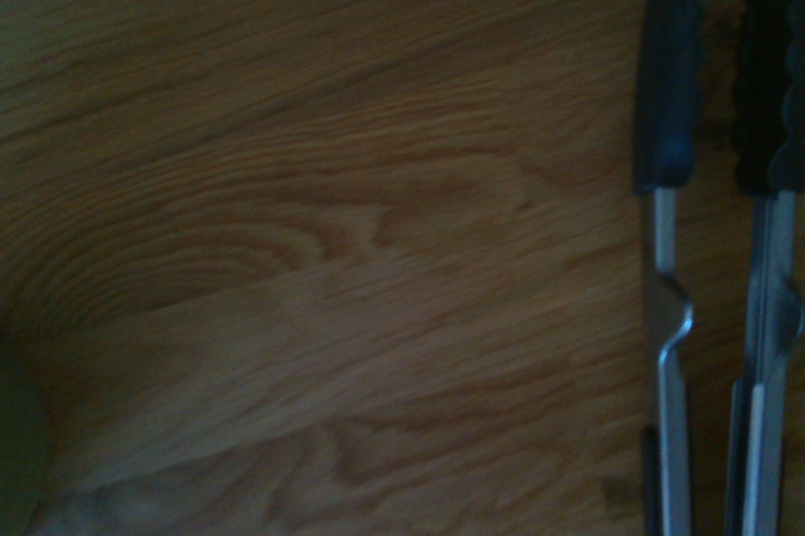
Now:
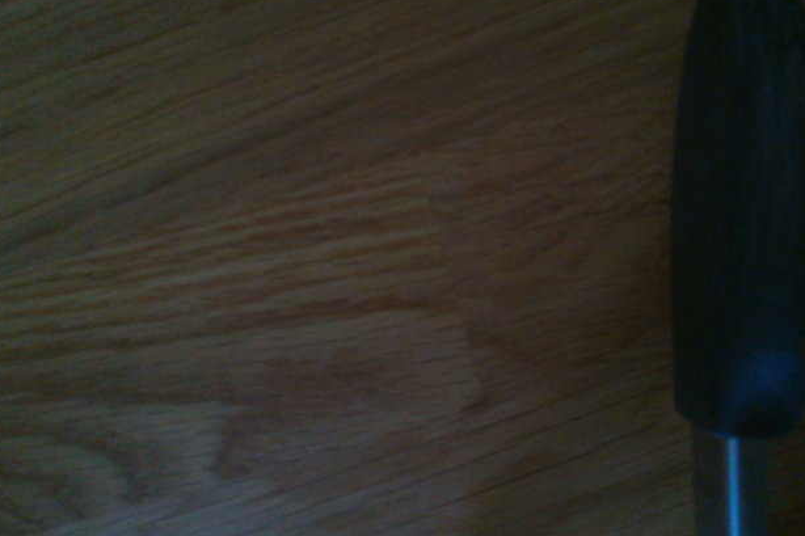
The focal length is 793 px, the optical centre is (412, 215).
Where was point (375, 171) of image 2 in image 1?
[471, 77]
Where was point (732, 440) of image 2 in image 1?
[657, 189]
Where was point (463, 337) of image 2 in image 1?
[518, 169]
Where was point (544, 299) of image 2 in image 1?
[566, 148]
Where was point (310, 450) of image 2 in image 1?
[429, 229]
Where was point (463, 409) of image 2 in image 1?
[517, 208]
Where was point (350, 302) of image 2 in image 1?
[455, 149]
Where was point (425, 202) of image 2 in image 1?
[499, 94]
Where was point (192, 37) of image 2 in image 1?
[371, 3]
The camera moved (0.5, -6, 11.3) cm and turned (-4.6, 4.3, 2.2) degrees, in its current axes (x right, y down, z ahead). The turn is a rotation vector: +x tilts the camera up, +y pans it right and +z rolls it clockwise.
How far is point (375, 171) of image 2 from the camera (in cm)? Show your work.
Match in image 1: (471, 77)
Lens distortion: small
Corrected for the turn = (471, 77) rotated by (4.6, -4.3, -2.2) degrees = (405, 10)
Disparity in y = 10 − 171 = -161 px
Pixels from centre = 10 − 215 = -205 px
Depth = (focal length × move down − pixels from centre × move ahead) ÷ disparity = (793 × (-6) − (-205) × 11.3) ÷ (-161) = (-4758 − (-2316.5)) ÷ (-161) = -2441.5 ÷ (-161) = 15.2 cm
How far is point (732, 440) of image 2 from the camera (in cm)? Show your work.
Match in image 1: (657, 189)
Lens distortion: small
Corrected for the turn = (657, 189) rotated by (4.6, -4.3, -2.2) degrees = (592, 118)
Disparity in y = 118 − 440 = -322 px
Pixels from centre = 118 − 215 = -97 px
Depth = (focal length × move down − pixels from centre × move ahead) ÷ disparity = (793 × (-6) − (-97) × 11.3) ÷ (-322) = (-4758 − (-1096.1)) ÷ (-322) = -3661.9 ÷ (-322) = 11.4 cm
